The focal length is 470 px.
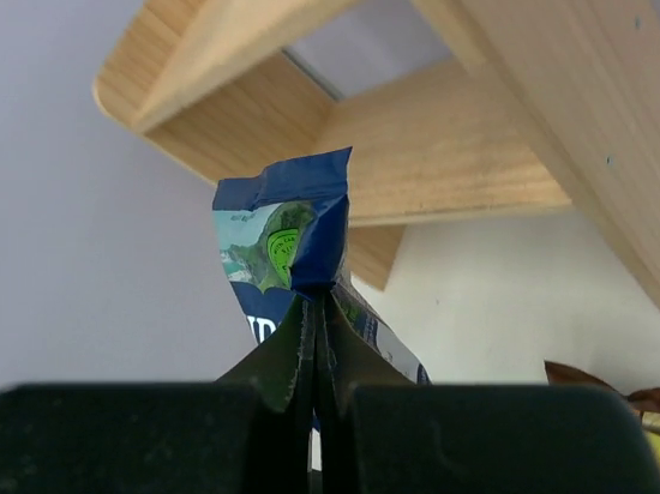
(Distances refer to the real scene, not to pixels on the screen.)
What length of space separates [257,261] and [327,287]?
0.119 feet

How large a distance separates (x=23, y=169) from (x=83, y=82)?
0.141m

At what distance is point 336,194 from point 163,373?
2.097ft

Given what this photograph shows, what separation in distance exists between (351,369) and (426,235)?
653 mm

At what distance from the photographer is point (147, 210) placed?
67.1cm

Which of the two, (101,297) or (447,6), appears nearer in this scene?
(447,6)

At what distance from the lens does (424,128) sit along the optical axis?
48.5cm

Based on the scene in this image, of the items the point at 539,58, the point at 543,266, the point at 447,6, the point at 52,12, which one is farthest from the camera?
the point at 52,12

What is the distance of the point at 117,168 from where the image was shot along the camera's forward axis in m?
0.645

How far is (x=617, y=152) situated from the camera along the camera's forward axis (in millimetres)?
335

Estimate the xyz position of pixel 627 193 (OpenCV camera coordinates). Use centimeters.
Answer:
(21.8, -3.9, 34.6)

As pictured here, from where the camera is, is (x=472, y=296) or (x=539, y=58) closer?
(x=539, y=58)

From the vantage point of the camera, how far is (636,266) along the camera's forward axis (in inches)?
14.73

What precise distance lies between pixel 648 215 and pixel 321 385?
1.284ft

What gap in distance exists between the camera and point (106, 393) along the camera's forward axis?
0.110ft

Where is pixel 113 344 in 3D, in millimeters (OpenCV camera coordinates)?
(-300, 135, 643)

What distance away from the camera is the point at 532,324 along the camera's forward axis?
1.753 feet

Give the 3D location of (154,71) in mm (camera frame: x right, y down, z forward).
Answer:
(-193, -193, 506)

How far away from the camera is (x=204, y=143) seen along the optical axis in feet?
1.784

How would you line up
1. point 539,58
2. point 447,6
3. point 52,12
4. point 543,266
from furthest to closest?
point 52,12 > point 543,266 > point 539,58 > point 447,6

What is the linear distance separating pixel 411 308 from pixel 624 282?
272 mm

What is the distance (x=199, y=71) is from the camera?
1.190 feet

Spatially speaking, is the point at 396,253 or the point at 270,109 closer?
the point at 270,109
